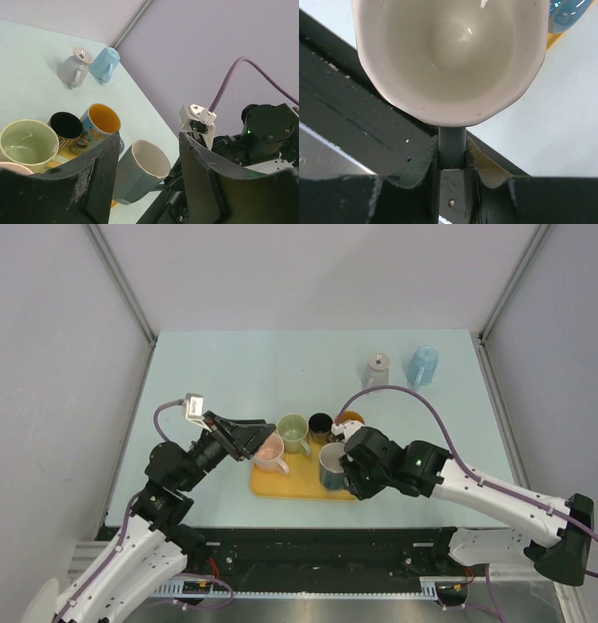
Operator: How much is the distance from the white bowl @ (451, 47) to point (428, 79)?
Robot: Approx. 2.2 centimetres
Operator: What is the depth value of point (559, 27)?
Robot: Approx. 16.6 centimetres
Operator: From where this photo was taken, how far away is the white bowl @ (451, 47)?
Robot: Approx. 10.8 centimetres
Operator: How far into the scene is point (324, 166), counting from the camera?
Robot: Approx. 36.3 centimetres
